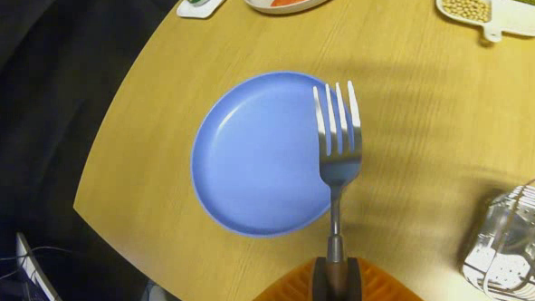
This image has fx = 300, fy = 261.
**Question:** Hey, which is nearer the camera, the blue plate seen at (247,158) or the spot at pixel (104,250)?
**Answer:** the blue plate seen at (247,158)

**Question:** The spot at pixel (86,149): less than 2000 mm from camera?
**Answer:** yes

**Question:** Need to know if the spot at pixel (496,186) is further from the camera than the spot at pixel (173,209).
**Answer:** no

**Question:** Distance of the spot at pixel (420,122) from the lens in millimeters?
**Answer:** ~282 mm

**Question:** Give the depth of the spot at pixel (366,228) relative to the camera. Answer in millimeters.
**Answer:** ~273 mm

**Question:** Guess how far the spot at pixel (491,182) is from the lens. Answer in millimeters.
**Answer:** ~226 mm

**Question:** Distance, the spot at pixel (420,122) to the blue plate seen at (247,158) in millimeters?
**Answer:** ~205 mm

